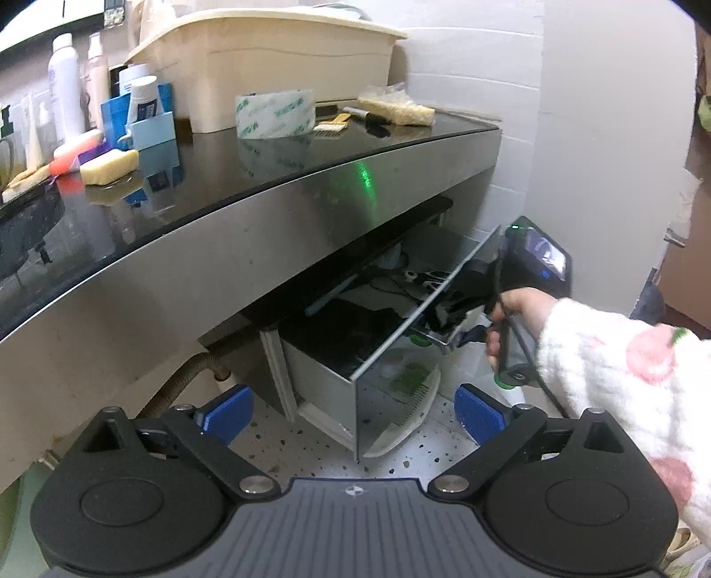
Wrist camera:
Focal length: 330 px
From the camera, how far is the surface at x=136, y=346?
(a) 73 millimeters (b) 142 millimeters (c) 37 millimeters
Answer: (b)
Let me know the depth of the surface at x=191, y=162.
(a) 102 millimeters (b) 224 millimeters
Answer: (b)
The surface at x=296, y=388 and the surface at x=191, y=162: distance?
(a) 638 millimeters (b) 310 millimeters (c) 151 millimeters
Answer: (b)
